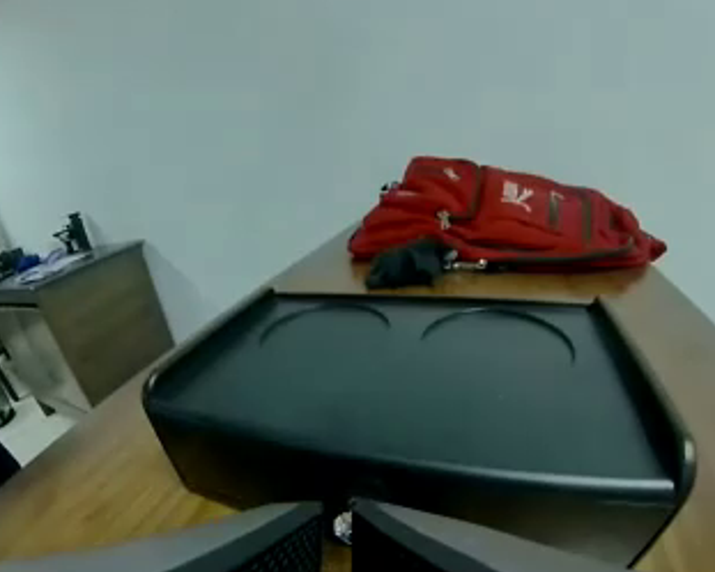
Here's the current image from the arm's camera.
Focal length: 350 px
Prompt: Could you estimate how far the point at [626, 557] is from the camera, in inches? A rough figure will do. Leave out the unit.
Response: 4

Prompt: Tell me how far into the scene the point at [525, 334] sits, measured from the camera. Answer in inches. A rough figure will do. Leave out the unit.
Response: 7

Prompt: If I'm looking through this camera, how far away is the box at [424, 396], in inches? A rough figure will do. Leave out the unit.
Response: 6

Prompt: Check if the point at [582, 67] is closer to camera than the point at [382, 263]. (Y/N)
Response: N

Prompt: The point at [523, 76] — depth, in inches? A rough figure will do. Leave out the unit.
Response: 28

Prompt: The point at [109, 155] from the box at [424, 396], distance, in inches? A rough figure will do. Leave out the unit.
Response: 60

